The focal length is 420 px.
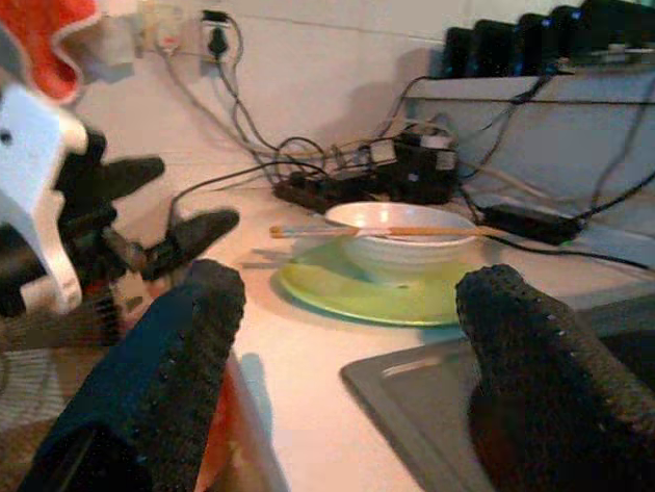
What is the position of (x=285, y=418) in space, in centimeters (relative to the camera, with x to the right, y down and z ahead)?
(-2.7, 11.2, 27.1)

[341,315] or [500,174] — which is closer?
[341,315]

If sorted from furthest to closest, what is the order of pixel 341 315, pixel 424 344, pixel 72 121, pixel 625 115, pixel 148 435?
1. pixel 625 115
2. pixel 341 315
3. pixel 424 344
4. pixel 72 121
5. pixel 148 435

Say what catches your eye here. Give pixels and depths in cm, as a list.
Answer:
- plate (377, 283): 43.9 cm

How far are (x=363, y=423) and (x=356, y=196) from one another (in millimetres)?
471

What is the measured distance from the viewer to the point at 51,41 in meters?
0.638

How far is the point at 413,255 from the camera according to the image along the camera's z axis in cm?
38.8

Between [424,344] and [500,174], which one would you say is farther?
[500,174]

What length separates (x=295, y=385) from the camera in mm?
303

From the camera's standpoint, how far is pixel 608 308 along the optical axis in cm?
43.2

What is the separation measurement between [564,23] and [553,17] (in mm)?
28

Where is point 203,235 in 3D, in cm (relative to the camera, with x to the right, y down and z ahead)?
(-8.3, -0.7, 27.7)

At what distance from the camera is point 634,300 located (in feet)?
1.475

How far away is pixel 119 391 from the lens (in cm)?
6.0

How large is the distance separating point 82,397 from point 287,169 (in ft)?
2.836

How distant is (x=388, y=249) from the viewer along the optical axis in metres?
0.385

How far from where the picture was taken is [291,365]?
325 mm

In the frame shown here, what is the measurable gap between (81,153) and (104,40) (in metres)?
0.655
